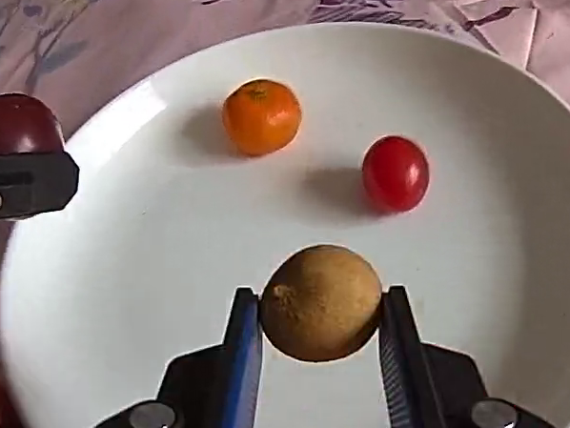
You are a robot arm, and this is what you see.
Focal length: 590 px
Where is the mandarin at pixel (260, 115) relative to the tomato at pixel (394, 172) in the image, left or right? left
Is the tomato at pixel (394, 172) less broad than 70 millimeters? yes
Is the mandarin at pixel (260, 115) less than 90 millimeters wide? yes
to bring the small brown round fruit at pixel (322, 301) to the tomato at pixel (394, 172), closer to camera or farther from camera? farther
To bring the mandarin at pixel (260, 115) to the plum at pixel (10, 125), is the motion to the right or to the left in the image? left
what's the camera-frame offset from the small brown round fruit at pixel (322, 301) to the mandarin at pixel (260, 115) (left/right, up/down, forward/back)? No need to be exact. 29 millimeters left, 48 millimeters up, 155 millimeters forward
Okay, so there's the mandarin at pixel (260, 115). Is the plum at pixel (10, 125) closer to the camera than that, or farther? closer
